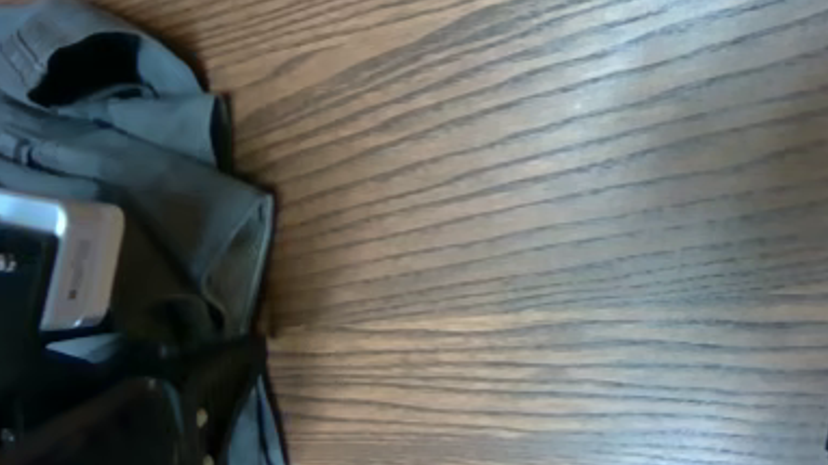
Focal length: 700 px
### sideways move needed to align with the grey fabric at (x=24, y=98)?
left: 21.4 cm

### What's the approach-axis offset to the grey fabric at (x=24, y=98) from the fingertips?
22.0 cm

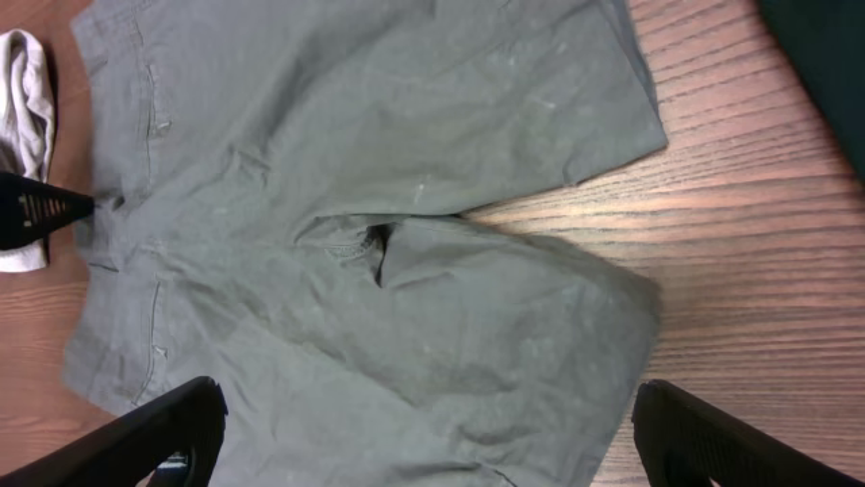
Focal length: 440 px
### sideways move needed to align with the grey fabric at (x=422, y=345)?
left: 0.6 cm

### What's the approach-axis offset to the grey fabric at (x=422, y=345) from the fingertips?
18.6 cm

